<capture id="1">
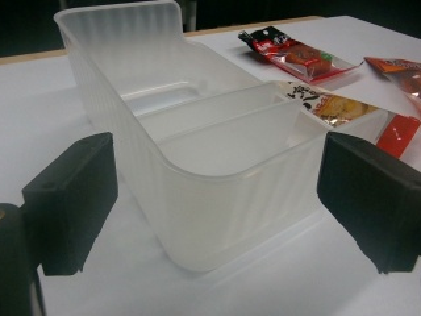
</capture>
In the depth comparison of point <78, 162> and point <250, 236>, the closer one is point <78, 162>.
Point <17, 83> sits 32.3 cm from the camera.
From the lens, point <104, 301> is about 15.3 cm away.
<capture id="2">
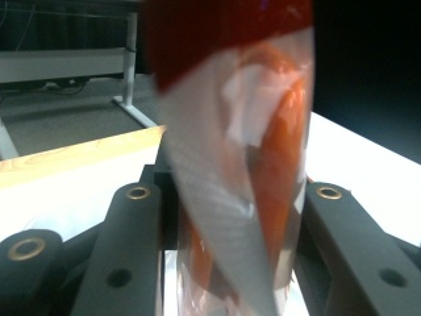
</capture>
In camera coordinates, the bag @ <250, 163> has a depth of 6.8 cm.
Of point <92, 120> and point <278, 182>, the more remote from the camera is point <92, 120>.
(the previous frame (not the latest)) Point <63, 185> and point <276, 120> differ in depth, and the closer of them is point <63, 185>.
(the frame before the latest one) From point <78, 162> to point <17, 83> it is 32.1 cm.
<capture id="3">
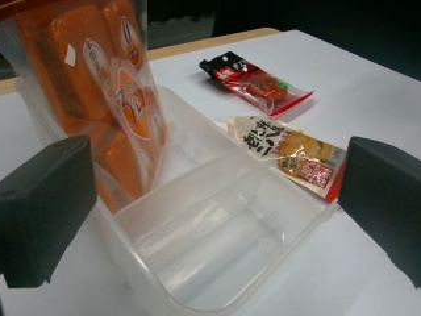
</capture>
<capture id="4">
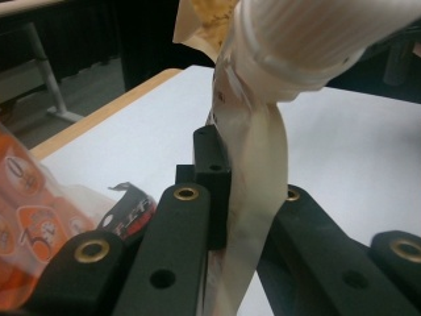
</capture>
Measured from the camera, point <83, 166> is 42.7 cm away.
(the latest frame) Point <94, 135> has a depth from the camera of 49.6 cm.
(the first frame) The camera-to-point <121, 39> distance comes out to 27.5 cm.
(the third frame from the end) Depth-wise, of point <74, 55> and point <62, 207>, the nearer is point <62, 207>.
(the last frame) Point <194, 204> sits 7.3 cm from the camera.
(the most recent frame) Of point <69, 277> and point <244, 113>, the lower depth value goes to point <69, 277>.
